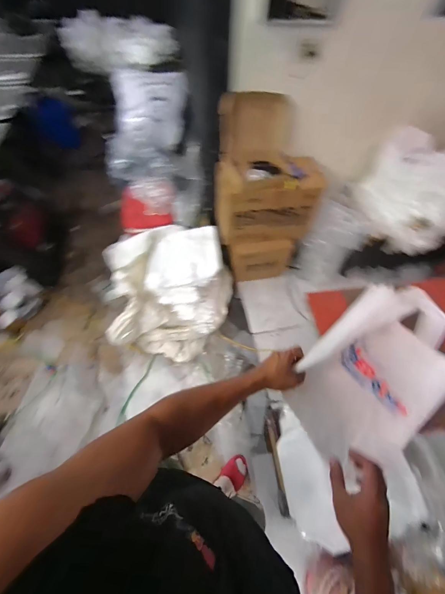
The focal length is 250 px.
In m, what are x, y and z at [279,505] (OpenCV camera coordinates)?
(0.271, 0.980, 1.203)

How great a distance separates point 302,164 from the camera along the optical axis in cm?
124.0

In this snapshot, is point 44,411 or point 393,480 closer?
point 393,480

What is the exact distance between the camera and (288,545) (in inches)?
44.81

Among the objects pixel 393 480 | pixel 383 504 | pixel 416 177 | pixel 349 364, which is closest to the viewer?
pixel 383 504

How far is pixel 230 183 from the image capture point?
1237 millimetres

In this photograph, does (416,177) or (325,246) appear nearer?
(416,177)

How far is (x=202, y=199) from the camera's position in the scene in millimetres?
1668

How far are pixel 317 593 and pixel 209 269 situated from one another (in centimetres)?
142.9

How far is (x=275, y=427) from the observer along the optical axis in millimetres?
1181

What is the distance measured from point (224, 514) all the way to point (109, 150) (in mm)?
2371

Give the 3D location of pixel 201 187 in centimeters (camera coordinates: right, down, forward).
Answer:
(-13.8, -72.4, 161.5)

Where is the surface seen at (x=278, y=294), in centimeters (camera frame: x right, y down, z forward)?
(38.1, -2.4, 167.0)

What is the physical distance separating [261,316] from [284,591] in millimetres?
1163

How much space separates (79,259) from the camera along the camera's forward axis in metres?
1.92

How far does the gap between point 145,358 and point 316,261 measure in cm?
128.1

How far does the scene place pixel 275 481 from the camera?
1.24 m

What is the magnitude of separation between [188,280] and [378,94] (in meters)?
1.54

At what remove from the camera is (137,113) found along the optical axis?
183.1 centimetres

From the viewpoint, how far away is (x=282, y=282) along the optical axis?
1.75 m

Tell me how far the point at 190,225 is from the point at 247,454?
1.43 metres

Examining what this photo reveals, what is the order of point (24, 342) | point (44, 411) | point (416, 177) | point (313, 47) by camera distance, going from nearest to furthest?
1. point (313, 47)
2. point (416, 177)
3. point (44, 411)
4. point (24, 342)
